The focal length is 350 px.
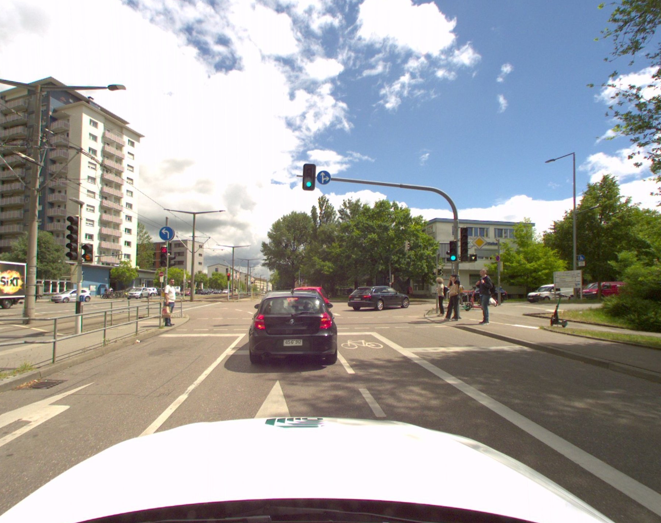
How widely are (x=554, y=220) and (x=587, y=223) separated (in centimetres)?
186

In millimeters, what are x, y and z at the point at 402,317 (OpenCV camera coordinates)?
(3069, 2493, 16214)

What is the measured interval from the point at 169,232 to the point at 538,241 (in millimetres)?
45275

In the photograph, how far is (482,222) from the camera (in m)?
51.0

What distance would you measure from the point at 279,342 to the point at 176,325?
7851mm

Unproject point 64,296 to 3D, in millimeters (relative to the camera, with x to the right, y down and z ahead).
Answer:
(-27854, 3559, 33759)

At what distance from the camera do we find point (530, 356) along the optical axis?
765 centimetres

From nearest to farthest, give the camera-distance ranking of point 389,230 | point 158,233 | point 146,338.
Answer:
point 146,338 < point 158,233 < point 389,230

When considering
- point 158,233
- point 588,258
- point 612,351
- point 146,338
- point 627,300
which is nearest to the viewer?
point 612,351

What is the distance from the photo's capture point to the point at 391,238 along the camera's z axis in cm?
4164

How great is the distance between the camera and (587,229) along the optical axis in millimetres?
27919

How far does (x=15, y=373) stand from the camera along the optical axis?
5.24 m

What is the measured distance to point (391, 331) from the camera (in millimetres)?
11565

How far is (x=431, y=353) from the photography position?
7775 millimetres

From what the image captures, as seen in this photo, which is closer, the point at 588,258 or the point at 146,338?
the point at 146,338

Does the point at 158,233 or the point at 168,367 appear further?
the point at 158,233

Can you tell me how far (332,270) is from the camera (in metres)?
48.7

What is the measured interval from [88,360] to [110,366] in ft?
2.50

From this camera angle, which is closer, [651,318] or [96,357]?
[96,357]

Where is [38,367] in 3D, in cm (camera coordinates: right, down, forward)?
(-543, 194, 587)

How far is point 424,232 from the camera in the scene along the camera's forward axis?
158 feet

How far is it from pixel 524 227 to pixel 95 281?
69.2 m

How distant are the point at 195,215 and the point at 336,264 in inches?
823
